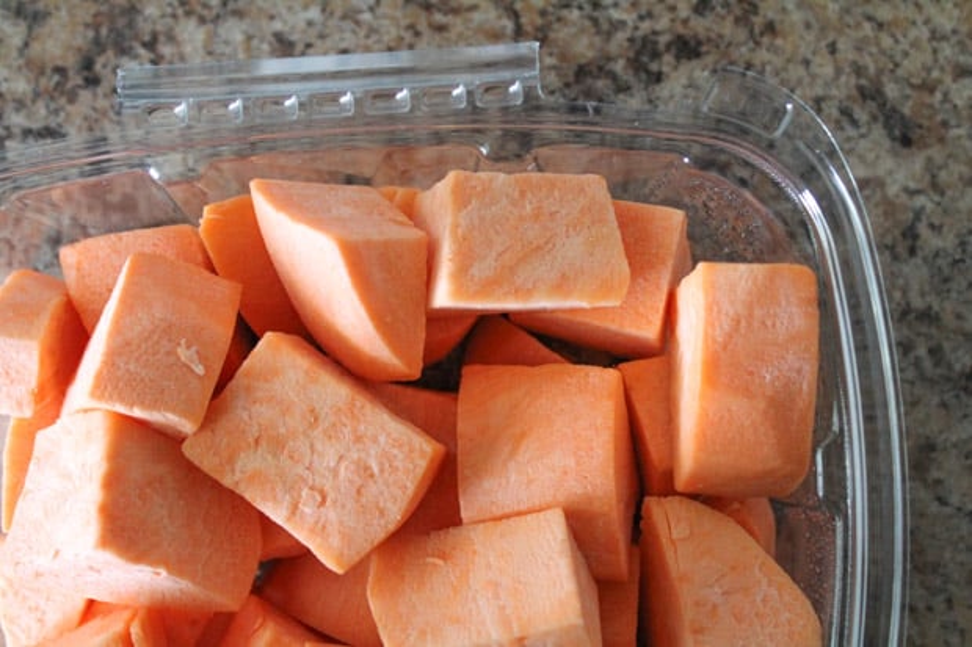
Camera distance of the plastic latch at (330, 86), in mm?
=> 273 millimeters.
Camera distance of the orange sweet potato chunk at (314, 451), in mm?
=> 250 millimeters.
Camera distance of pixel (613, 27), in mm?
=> 310 millimeters.
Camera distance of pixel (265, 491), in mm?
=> 249 millimeters.
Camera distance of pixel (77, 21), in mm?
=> 309 millimeters.
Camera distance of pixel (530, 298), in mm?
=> 257 millimeters.
